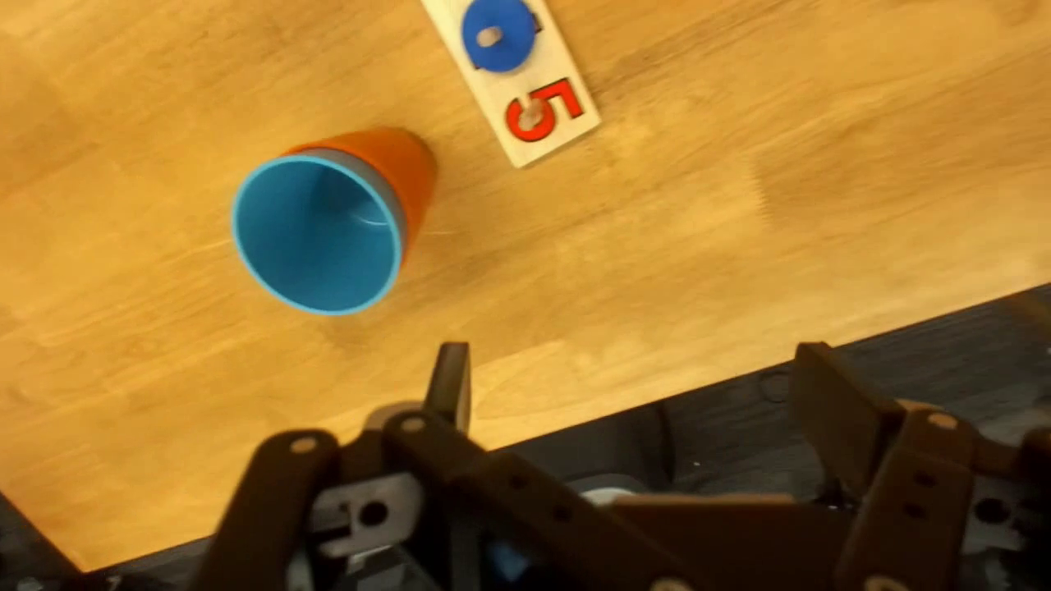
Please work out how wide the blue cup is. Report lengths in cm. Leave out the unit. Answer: 7.5
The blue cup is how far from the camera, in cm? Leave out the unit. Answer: 33.1
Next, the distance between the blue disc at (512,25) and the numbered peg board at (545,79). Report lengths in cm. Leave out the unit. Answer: 3.2
